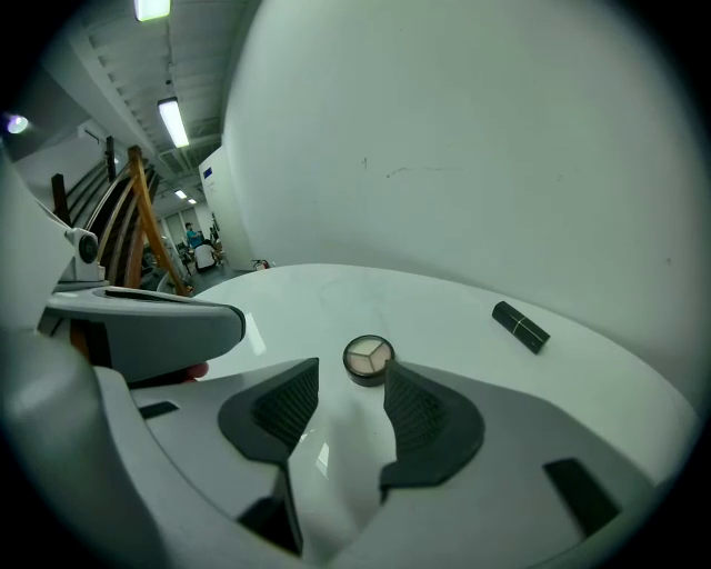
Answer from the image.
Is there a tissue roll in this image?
Nope.
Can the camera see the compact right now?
Yep.
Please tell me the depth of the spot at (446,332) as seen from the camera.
17.7 cm.
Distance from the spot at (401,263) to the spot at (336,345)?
22.6 cm.
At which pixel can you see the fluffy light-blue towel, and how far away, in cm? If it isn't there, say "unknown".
unknown
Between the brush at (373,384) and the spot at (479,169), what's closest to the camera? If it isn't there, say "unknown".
unknown
